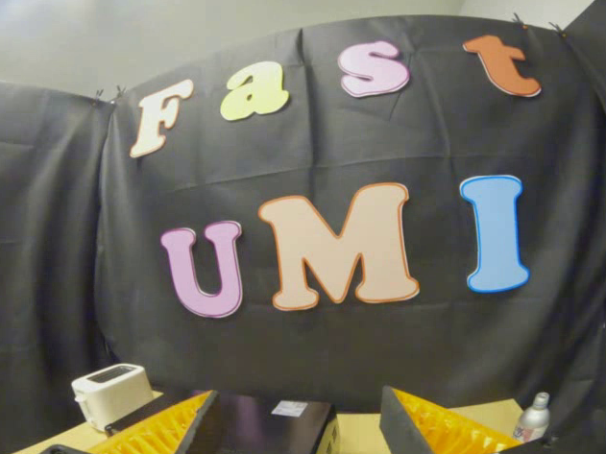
The spot at pixel <183, 81> and the small white slot toaster at <110, 394>: which of them is farther from the lens?
(A) the spot at pixel <183, 81>
(B) the small white slot toaster at <110, 394>
Answer: (A) the spot at pixel <183, 81>
How far is the spot at pixel <368, 232> beyond the small bottle at <532, 418> as seen from the camera?
(A) 0.386m
(B) 0.624m
Answer: (A) 0.386m
Estimate how far from the lens the spot at pixel <441, 349> is.
(A) 1.211m
(B) 0.332m
(C) 0.634m
Answer: (C) 0.634m
Find which of the spot at pixel <218, 359> and the spot at pixel <469, 106> lies farther from the camera.
(A) the spot at pixel <469, 106>
(B) the spot at pixel <218, 359>
Answer: (B) the spot at pixel <218, 359>
What depth does the camera see the spot at pixel <444, 126> at?
(A) 0.392m
(B) 0.679m
Answer: (B) 0.679m
